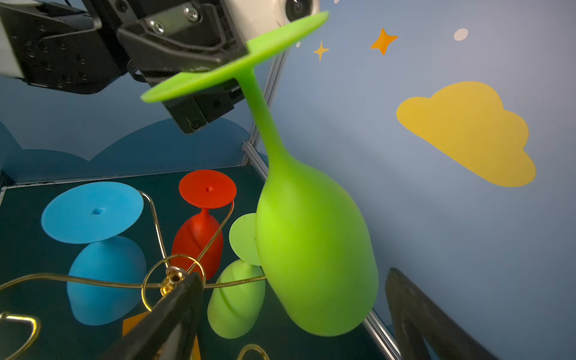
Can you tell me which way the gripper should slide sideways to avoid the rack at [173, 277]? right
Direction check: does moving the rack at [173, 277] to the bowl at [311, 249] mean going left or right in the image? right
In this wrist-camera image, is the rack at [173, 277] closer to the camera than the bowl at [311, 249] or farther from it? farther
